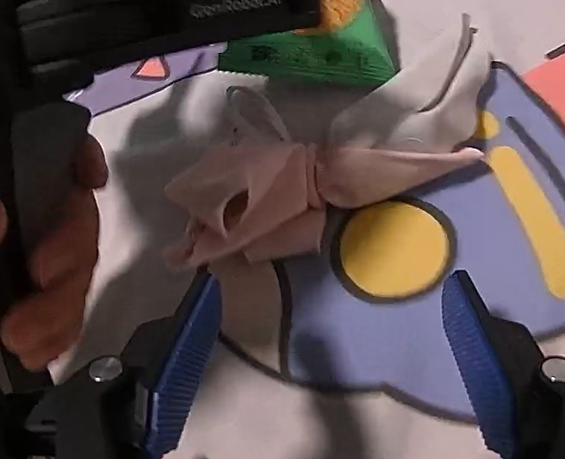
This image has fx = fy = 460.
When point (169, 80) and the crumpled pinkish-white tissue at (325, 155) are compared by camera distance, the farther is point (169, 80).
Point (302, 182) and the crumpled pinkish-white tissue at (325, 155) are 14 mm apart.
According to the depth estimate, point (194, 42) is 105 mm from the camera.
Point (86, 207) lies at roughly 142 mm from the camera.
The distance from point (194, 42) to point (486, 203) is 114 mm.
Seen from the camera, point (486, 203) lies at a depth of 154 mm.
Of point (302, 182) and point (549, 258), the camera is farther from point (302, 182).
